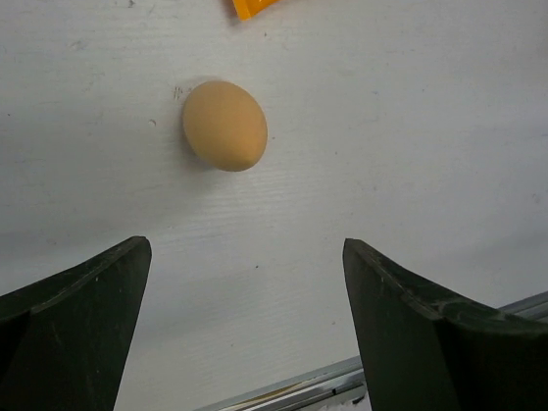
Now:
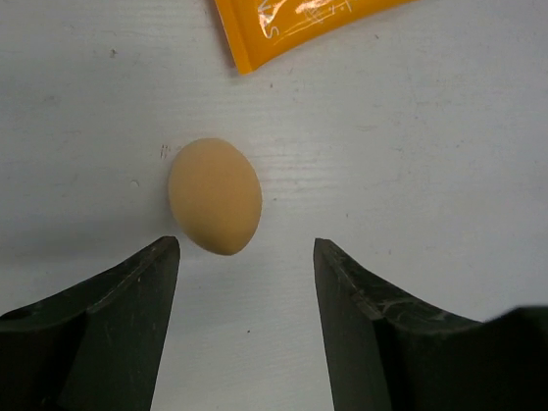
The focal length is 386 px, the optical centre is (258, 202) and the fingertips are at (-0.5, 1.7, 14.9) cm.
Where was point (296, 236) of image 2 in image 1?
[294, 172]
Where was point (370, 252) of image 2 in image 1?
[357, 188]
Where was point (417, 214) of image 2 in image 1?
[395, 152]
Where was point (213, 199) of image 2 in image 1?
[228, 120]
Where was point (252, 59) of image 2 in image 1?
[250, 6]
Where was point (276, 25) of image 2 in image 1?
out of view
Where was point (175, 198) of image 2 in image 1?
[191, 129]
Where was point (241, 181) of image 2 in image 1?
[249, 110]
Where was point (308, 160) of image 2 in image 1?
[300, 100]
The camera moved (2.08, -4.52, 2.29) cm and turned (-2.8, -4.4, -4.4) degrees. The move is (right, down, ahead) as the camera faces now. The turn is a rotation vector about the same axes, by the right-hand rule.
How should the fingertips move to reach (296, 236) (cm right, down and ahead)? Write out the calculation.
Match in image 1: (294, 172)
Lens distortion: small
Without the rotation = (294, 172) rotated by (2.8, 4.4, 4.4) degrees = (327, 157)
Parallax in y = 157 - 236 = -79 px
Pixels from centre = 157 - 202 = -45 px
Depth = (focal length · move down - pixels from centre · move ahead) / parallax = (386 · (-4.52) - (-45) · 2.29) / (-79) = (-1744.72 - (-103.05)) / (-79) = -1641.67 / (-79) = 20.8 cm
Right of the camera = (x - centre x) · depth / focal length = (296 - 258) · 20.8 / 386 = 2.0 cm
Down from the camera = (y - centre y) · depth / focal length = (236 - 202) · 20.8 / 386 = 1.8 cm
Offset = (right, down, depth) - fingertips = (2.0, 1.8, 20.8) - (-0.5, 1.7, 14.9) = (2.5, 0.1, 5.9) cm
Between the fingers? no
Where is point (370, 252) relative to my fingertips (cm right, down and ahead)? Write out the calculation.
Match in image 1: (357, 188)
Lens distortion: small
Without the rotation = (357, 188) rotated by (2.8, 4.4, 4.4) degrees = (391, 178)
Parallax in y = 178 - 252 = -74 px
Pixels from centre = 178 - 202 = -24 px
Depth = (focal length · move down - pixels from centre · move ahead) / parallax = (386 · (-4.52) - (-24) · 2.29) / (-74) = (-1744.72 - (-54.96)) / (-74) = -1689.76 / (-74) = 22.8 cm
Right of the camera = (x - centre x) · depth / focal length = (370 - 258) · 22.8 / 386 = 6.6 cm
Down from the camera = (y - centre y) · depth / focal length = (252 - 202) · 22.8 / 386 = 3.0 cm
Offset = (right, down, depth) - fingertips = (6.6, 3.0, 22.8) - (-0.5, 1.7, 14.9) = (7.1, 1.3, 7.9) cm
Between the fingers? no
